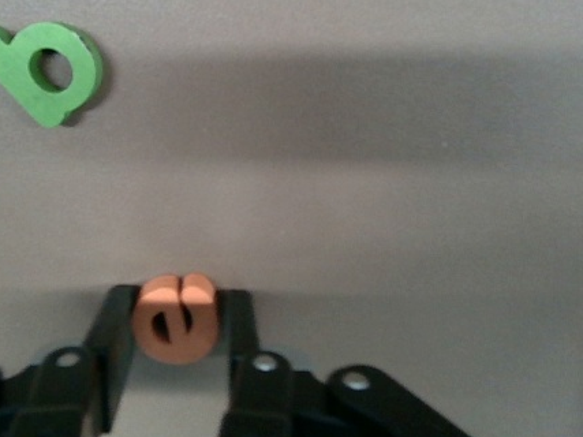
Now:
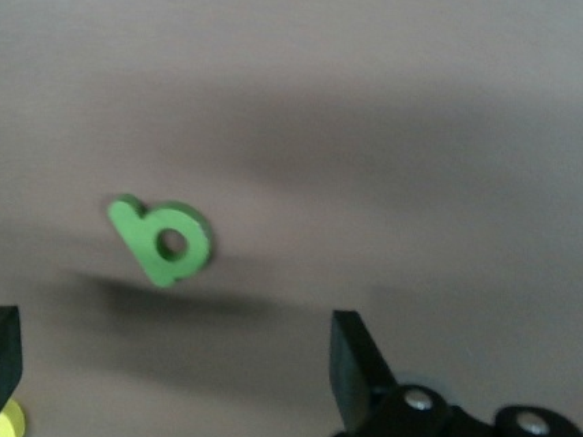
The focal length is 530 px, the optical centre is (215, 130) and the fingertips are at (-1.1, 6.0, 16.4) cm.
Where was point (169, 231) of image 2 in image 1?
[45, 53]
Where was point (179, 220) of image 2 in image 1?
[56, 37]
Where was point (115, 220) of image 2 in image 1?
out of view
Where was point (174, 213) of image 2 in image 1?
[47, 29]
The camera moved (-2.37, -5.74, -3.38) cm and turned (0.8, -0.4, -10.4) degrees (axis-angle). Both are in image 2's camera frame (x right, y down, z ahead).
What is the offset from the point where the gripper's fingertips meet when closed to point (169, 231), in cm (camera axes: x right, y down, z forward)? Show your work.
Same point in image 1: (45, 53)
Lens distortion: small
Without the rotation = (45, 53) rotated by (-0.8, 0.4, 10.4) degrees = (65, 32)
Parallax in y = 32 - 231 = -199 px
Pixels from centre = 32 - 130 = -98 px
Depth = (focal length * move down - pixels from centre * move ahead) / parallax = (530 * (-5.74) - (-98) * (-3.38)) / (-199) = (-3042.2 - 331.24) / (-199) = -3373.44 / (-199) = 17.0 cm
Right of the camera = (x - centre x) * depth / focal length = (169 - 215) * 17.0 / 530 = -1.5 cm
Down from the camera = (y - centre y) * depth / focal length = (231 - 130) * 17.0 / 530 = 3.2 cm
From the fingertips = (right, down, depth) - fingertips = (-1.5, 3.2, 17.0) - (-1.1, 6.0, 16.4) = (-0.4, -2.8, 0.6) cm
Between the fingers? no
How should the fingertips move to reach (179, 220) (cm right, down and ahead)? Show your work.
Same point in image 1: (56, 37)
Lens distortion: small
Without the rotation = (56, 37) rotated by (-0.8, 0.4, 10.4) degrees = (79, 18)
Parallax in y = 18 - 220 = -202 px
Pixels from centre = 18 - 130 = -112 px
Depth = (focal length * move down - pixels from centre * move ahead) / parallax = (530 * (-5.74) - (-112) * (-3.38)) / (-202) = (-3042.2 - 378.56) / (-202) = -3420.76 / (-202) = 16.9 cm
Right of the camera = (x - centre x) * depth / focal length = (179 - 215) * 16.9 / 530 = -1.1 cm
Down from the camera = (y - centre y) * depth / focal length = (220 - 130) * 16.9 / 530 = 2.9 cm
From the fingertips = (right, down, depth) - fingertips = (-1.1, 2.9, 16.9) - (-1.1, 6.0, 16.4) = (0.0, -3.1, 0.5) cm
Between the fingers? no
